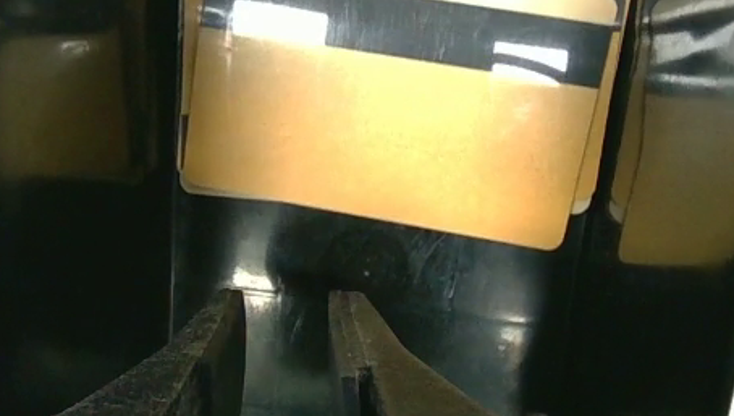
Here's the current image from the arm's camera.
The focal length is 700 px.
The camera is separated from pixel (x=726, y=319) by 95 mm.
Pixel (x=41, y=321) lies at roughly 112 mm from the camera.
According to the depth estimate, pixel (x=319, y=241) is 167 mm from the camera.
